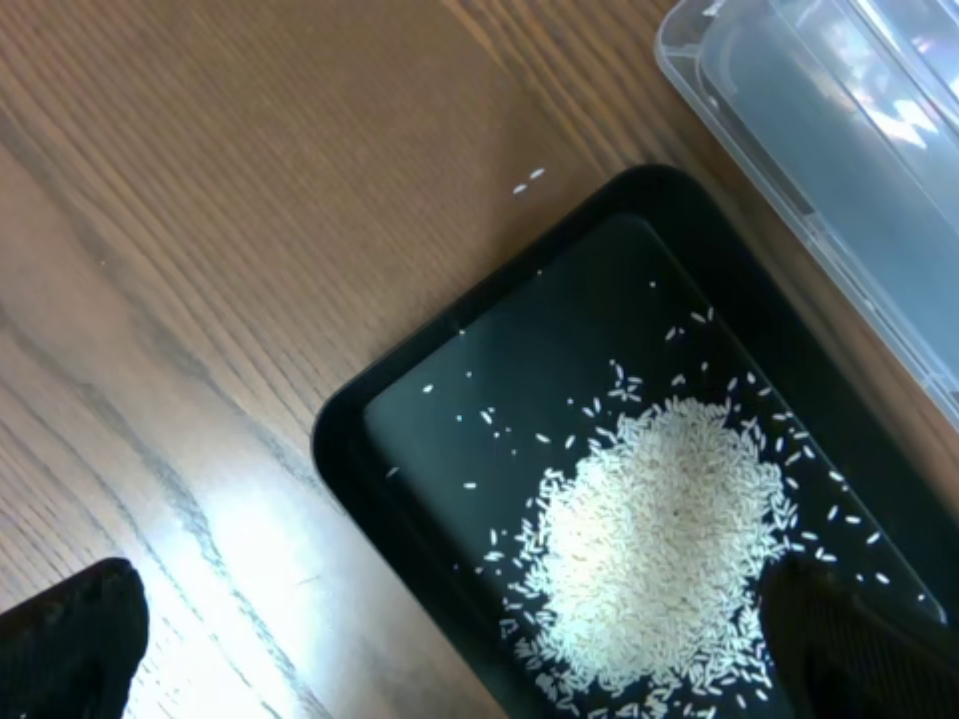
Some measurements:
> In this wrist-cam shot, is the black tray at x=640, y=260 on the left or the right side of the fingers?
Right.
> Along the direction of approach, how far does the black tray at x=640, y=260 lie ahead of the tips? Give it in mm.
208 millimetres.
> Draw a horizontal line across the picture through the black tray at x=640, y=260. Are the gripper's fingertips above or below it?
Below.
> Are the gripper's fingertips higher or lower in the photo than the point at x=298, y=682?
Higher.
